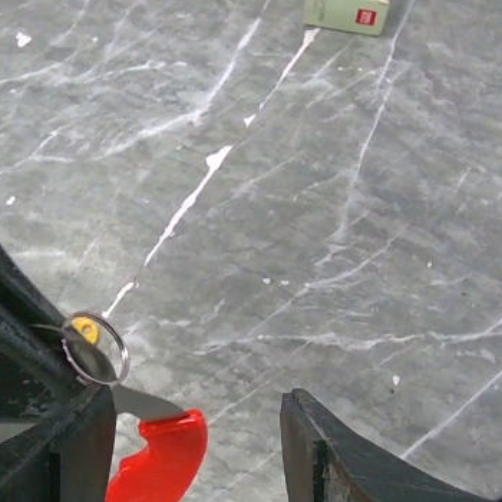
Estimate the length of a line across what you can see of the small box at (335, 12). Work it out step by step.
True span ≈ 5.5 cm
Edges: (304, 12), (386, 12)
Span in pixels = 386 − 304 = 82 px
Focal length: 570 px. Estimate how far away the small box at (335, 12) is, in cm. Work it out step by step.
Distance from the camera = focal length × true span ÷ span in pixels = 570 × 5.5 ÷ 82 = 38.2 cm
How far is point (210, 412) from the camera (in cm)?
31.2
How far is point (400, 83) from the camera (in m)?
0.38
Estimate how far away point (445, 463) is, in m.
0.30
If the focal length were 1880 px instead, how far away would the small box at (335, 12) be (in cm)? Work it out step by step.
Distance from the camera = focal length × true span ÷ span in pixels = 1880 × 5.5 ÷ 82 = 126.1 cm
